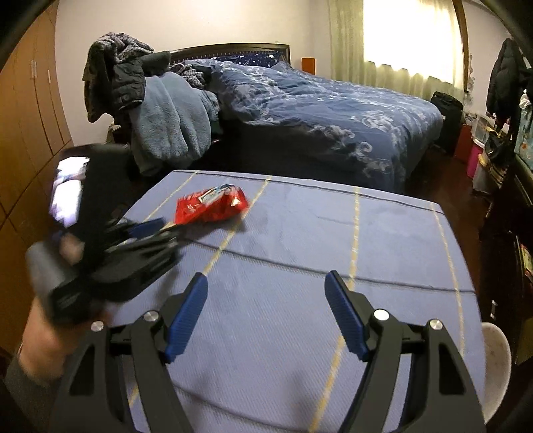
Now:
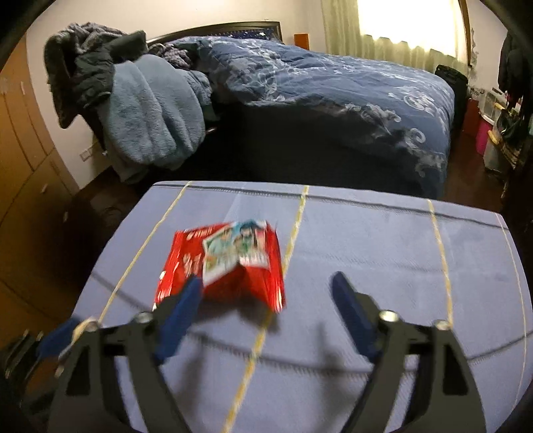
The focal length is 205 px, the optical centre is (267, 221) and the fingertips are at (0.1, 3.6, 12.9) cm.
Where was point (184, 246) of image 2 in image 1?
[186, 204]
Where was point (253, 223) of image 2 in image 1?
[228, 185]
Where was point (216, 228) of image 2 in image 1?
[206, 191]
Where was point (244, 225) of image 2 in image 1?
[223, 186]
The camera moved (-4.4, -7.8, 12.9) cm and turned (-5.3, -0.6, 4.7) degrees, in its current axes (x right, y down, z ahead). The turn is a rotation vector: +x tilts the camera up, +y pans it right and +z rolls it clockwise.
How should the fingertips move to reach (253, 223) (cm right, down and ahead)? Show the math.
Match in image 1: (228, 185)
Lens distortion: small
Corrected for the turn = (228, 185) rotated by (5.3, 0.6, -4.7) degrees = (226, 169)
Parallax in y = 169 - 223 = -54 px
Pixels from centre = 169 - 221 = -52 px
Depth = (focal length * move down - pixels from centre * move ahead) / parallax = (205 * (-7.8) - (-52) * 12.9) / (-54) = (-1599 - (-670.8)) / (-54) = -928.2 / (-54) = 17.2 cm
Right of the camera = (x - centre x) * depth / focal length = (253 - 267) * 17.2 / 205 = -1.2 cm
Down from the camera = (y - centre y) * depth / focal length = (223 - 221) * 17.2 / 205 = 0.2 cm
Offset = (right, down, depth) - fingertips = (-1.2, 0.2, 17.2) - (0.1, 3.6, 12.9) = (-1.3, -3.4, 4.3) cm
Would the fingertips close on that exact spot? no
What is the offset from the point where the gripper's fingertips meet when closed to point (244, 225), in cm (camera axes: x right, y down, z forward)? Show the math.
Match in image 1: (223, 186)
Lens distortion: small
Corrected for the turn = (223, 186) rotated by (5.3, 0.6, -4.7) degrees = (221, 170)
Parallax in y = 170 - 225 = -55 px
Pixels from centre = 170 - 221 = -51 px
Depth = (focal length * move down - pixels from centre * move ahead) / parallax = (205 * (-7.8) - (-51) * 12.9) / (-55) = (-1599 - (-657.9)) / (-55) = -941.1 / (-55) = 17.1 cm
Right of the camera = (x - centre x) * depth / focal length = (244 - 267) * 17.1 / 205 = -1.9 cm
Down from the camera = (y - centre y) * depth / focal length = (225 - 221) * 17.1 / 205 = 0.3 cm
Offset = (right, down, depth) - fingertips = (-1.9, 0.3, 17.1) - (0.1, 3.6, 12.9) = (-2.0, -3.3, 4.2) cm
Would the fingertips close on that exact spot? no
